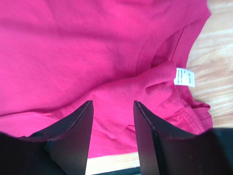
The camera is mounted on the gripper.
1. how much distance between gripper fingers and the white label near [184, 77]
roughly 12.5cm
